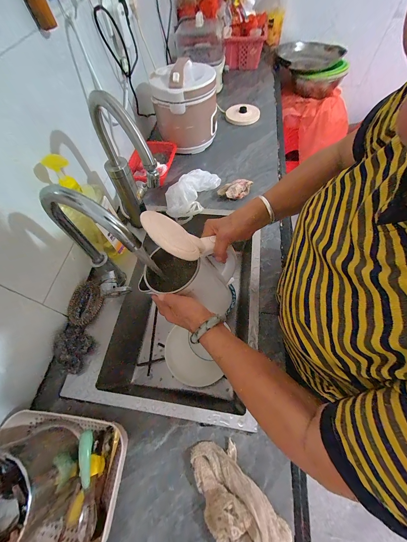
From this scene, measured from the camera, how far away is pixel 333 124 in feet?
3.78

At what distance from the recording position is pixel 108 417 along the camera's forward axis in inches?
16.96

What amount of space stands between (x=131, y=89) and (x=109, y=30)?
148 millimetres

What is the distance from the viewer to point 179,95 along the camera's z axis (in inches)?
25.86

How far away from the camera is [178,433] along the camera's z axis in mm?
416

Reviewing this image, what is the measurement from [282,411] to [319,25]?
175.3 cm

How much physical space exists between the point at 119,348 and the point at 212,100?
88.2 centimetres

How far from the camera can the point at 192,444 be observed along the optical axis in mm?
408

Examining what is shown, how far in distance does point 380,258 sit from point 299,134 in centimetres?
130.7

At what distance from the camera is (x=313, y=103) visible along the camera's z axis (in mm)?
1141

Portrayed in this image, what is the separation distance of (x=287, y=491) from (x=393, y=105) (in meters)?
0.61

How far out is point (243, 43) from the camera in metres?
1.00

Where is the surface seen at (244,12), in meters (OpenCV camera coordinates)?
(0.195, -1.246, 1.005)

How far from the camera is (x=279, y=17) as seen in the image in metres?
1.00

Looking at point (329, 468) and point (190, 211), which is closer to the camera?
point (329, 468)

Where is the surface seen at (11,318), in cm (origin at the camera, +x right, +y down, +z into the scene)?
(-35.7, 8.7, 38.2)

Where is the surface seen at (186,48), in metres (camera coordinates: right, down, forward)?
(-0.087, -1.072, 1.003)

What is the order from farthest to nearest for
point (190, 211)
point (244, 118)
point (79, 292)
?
point (244, 118) > point (190, 211) > point (79, 292)

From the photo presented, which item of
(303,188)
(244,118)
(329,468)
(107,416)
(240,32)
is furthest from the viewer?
(240,32)

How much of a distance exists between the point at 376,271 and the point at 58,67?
71.6cm

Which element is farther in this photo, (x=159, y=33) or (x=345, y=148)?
(x=159, y=33)

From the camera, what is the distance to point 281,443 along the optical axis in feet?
0.77

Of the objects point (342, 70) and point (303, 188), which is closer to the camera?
point (303, 188)
